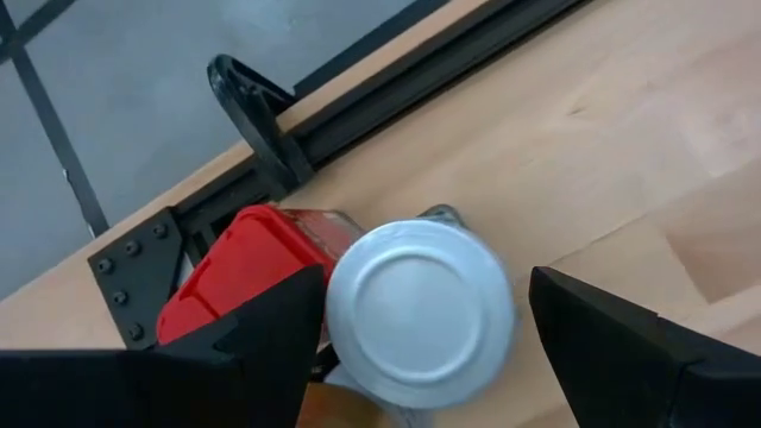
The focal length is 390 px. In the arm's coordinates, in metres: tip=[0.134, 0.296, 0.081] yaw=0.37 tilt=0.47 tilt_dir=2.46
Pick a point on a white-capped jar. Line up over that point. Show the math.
White-capped jar: pixel (419, 312)
Going straight down, the gripper lands at: (419, 285)
Error right in the image ≈ 0.003 m
Error up in the image ≈ -0.003 m
Image right, in the arm's axes = (cos(yaw), sin(yaw)) = (cos(0.37), sin(0.37)) = (0.932, 0.362)
Image up, in the arm's axes = (-sin(yaw), cos(yaw)) = (-0.362, 0.932)
Move = error right × image right + error up × image up = 0.003 × (0.932, 0.362) + (-0.003) × (-0.362, 0.932) = (0.004, -0.002) m
New position = tip + move = (0.134, 0.296) + (0.004, -0.002) = (0.138, 0.294) m
Length of the move = √(0.004² + (-0.002)²) = 0.004 m
Lined up already (within 0.02 m)? 0.004 < 0.02, so yes
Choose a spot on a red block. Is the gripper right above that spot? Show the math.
Red block: pixel (238, 279)
Going straight down, the gripper lands at: (419, 285)
Error right in the image ≈ -0.060 m
Error up in the image ≈ 0.000 m
Image right, in the arm's axes = (cos(yaw), sin(yaw)) = (cos(0.37), sin(0.37)) = (0.932, 0.362)
Image up, in the arm's axes = (-sin(yaw), cos(yaw)) = (-0.362, 0.932)
Move = error right × image right + error up × image up = -0.060 × (0.932, 0.362) + 0.000 × (-0.362, 0.932) = (-0.056, -0.022) m
New position = tip + move = (0.134, 0.296) + (-0.056, -0.022) = (0.078, 0.274) m
Length of the move = √((-0.056)² + (-0.022)²) = 0.060 m
Lined up (within 0.02 m)? 0.060 ≥ 0.02, so no
